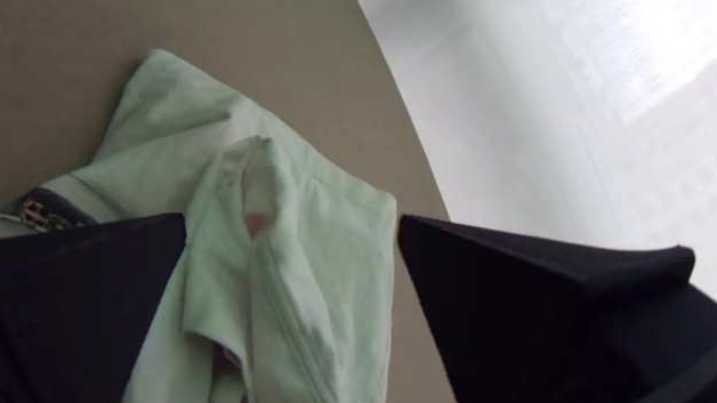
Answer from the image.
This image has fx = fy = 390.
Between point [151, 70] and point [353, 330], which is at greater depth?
point [353, 330]
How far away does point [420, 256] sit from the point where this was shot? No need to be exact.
106 millimeters
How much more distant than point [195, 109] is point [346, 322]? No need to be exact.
55 millimeters
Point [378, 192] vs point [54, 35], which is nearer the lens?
point [54, 35]
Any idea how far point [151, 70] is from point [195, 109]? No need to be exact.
51 millimeters
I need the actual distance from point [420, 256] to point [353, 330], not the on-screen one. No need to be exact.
207 millimeters
